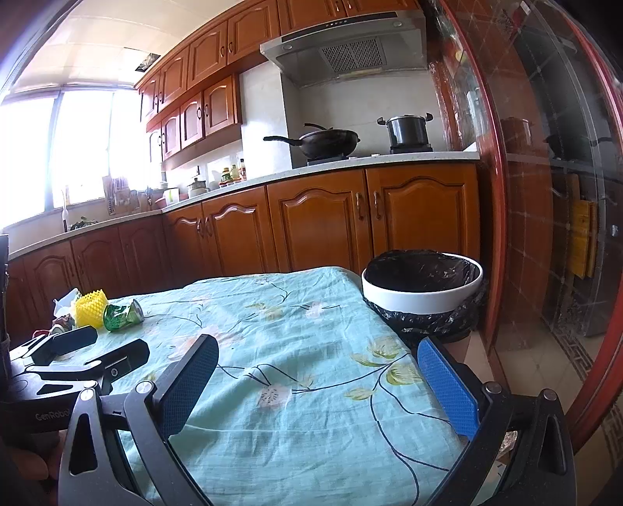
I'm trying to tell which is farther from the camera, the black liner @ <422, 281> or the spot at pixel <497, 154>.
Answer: The spot at pixel <497, 154>, by depth.
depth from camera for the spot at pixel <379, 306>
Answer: Close to 32.4 centimetres.
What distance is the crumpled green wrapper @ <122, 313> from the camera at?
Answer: That's 33.5 centimetres.
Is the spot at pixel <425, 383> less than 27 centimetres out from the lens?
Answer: yep
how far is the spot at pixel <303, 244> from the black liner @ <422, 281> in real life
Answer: About 70.3 centimetres.
